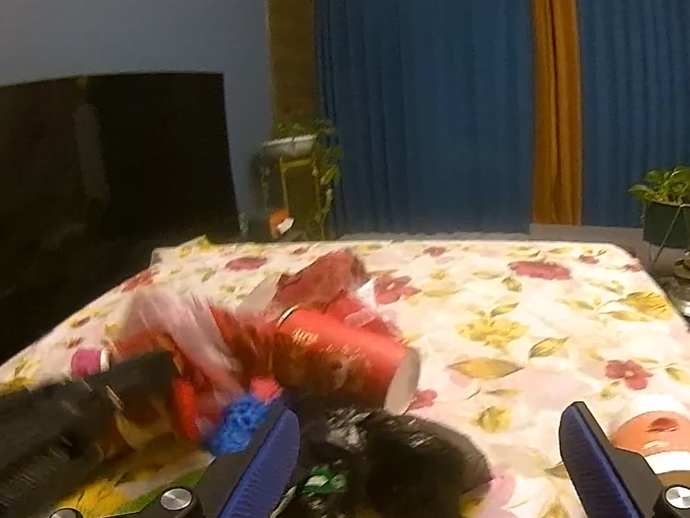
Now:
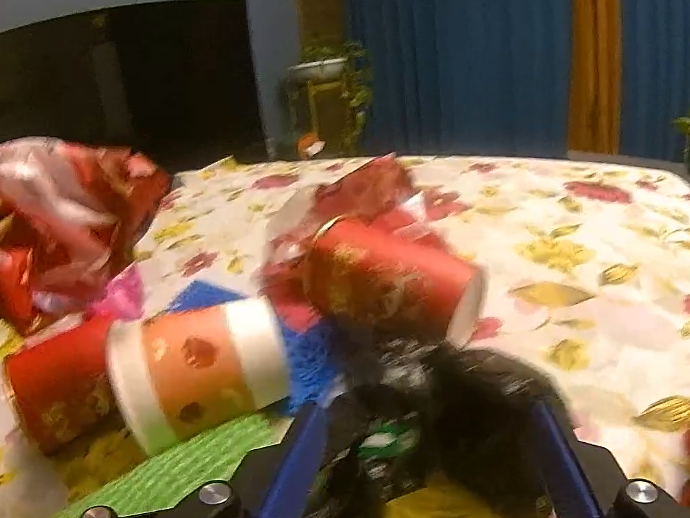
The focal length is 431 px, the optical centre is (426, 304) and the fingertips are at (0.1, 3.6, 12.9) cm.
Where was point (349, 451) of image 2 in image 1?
[295, 488]
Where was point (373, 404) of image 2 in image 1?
[320, 457]
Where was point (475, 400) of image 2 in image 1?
[398, 454]
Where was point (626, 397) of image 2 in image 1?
[542, 452]
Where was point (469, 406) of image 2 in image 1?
[396, 459]
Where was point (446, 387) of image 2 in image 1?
[376, 444]
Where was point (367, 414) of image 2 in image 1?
[314, 464]
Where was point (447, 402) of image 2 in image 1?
[378, 456]
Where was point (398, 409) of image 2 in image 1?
[338, 459]
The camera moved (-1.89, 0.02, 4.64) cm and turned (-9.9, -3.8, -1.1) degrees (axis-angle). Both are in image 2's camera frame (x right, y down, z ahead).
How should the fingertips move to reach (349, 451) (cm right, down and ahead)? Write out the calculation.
Same point in image 1: (295, 488)
Lens distortion: too large to triangulate
Depth by eye: about 12.9 cm
Right of the camera: about -2.4 cm
Down from the camera: about 4.6 cm
Offset = (right, down, depth) - fingertips = (-2.4, 4.6, 12.9) - (0.1, 3.6, 12.9) = (-2.5, 1.0, 0.0) cm
Would the fingertips close on that exact spot? maybe
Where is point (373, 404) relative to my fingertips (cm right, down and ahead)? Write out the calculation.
Same point in image 1: (320, 457)
Lens distortion: too large to triangulate
Depth by eye: about 14.8 cm
Right of the camera = (x - centre x) * depth / focal length = (373 - 426) * 14.8 / 431 = -1.8 cm
Down from the camera = (y - centre y) * depth / focal length = (404 - 304) * 14.8 / 431 = 3.4 cm
Offset = (right, down, depth) - fingertips = (-1.8, 3.4, 14.8) - (0.1, 3.6, 12.9) = (-1.9, -0.2, 1.9) cm
Would the fingertips close on that exact spot? no
